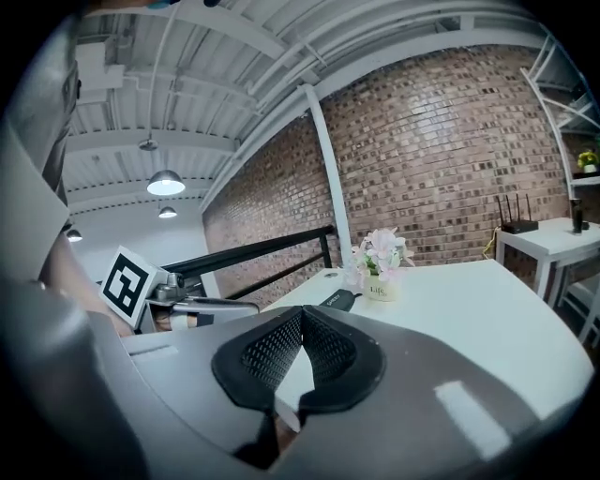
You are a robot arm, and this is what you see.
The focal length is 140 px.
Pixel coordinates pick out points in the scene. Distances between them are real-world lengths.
**Question:** Let me check the distance from the spot at x=204, y=160 to the spot at x=379, y=191. Reply in plain English.
**Answer:** ~3.45 m

**Question:** I'm trying to tell which is farther from the camera, the spot at x=277, y=180 or the spot at x=241, y=275. Reply in plain English.
**Answer:** The spot at x=241, y=275 is the more distant one.

**Question:** Which is the closer of the two, the spot at x=204, y=160 or the spot at x=202, y=258? Reply in plain English.
**Answer:** The closer one is the spot at x=202, y=258.

**Question:** I want to know how far the spot at x=335, y=225 is from the camera. Reply in plain English.
**Answer:** 1.36 m from the camera.

**Question:** how far the spot at x=335, y=225 from the spot at x=212, y=174
Reply in plain English.
**Answer:** Around 3.73 m.

**Question:** Which sits in front relative to the camera, the spot at x=212, y=174 or the spot at x=379, y=191? Reply in plain English.
**Answer:** I'd say the spot at x=379, y=191.

**Question:** How far is the spot at x=241, y=275 located from the spot at x=277, y=180? Reply in plain English.
**Answer:** Just about 2.29 m.

